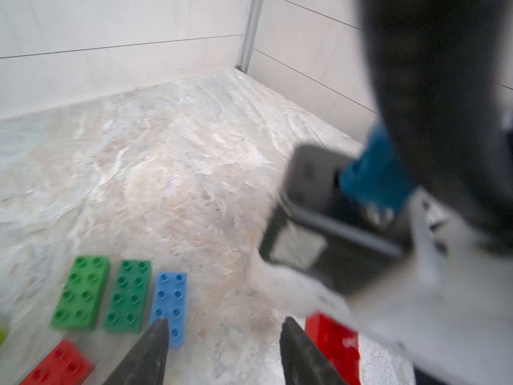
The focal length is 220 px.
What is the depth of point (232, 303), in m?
0.233
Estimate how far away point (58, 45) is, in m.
0.372
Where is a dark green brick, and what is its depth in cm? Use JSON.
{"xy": [131, 283], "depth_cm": 21.2}
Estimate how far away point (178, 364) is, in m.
0.193
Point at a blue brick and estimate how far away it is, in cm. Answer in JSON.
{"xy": [168, 300], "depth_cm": 20.9}
